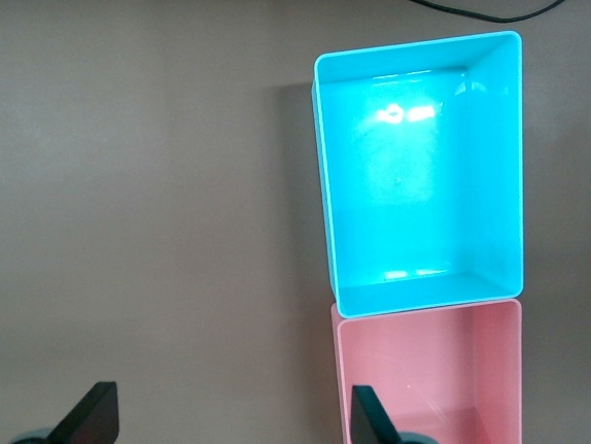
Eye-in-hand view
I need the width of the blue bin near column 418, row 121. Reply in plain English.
Around 24.5 cm across.
